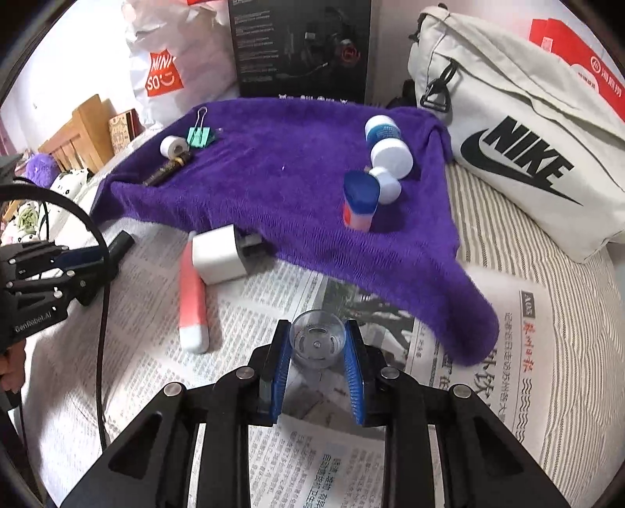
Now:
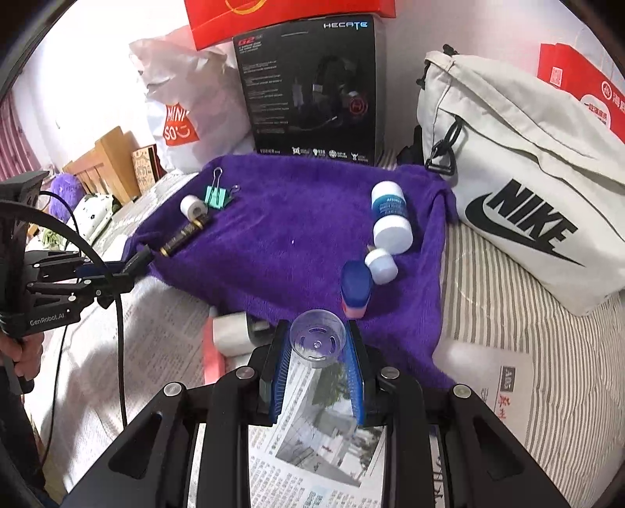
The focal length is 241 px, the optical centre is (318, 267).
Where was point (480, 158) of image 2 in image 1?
[475, 96]
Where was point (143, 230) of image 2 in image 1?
[118, 171]
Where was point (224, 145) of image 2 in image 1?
[208, 94]
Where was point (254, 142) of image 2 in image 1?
[239, 91]
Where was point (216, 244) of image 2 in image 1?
[198, 176]
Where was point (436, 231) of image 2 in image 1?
[435, 160]
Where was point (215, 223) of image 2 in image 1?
[197, 160]
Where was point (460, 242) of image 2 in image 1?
[457, 179]
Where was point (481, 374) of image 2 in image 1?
[501, 297]
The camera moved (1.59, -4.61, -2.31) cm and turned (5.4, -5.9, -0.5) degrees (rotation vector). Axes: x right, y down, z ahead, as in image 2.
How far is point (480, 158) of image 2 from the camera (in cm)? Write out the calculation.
Same point in image 1: (475, 96)
Lens distortion: too large to triangulate
Estimated depth ≈ 17.2 cm
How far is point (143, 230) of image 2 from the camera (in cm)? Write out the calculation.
Same point in image 1: (118, 171)
Lens distortion: too large to triangulate
Estimated depth ≈ 24.4 cm
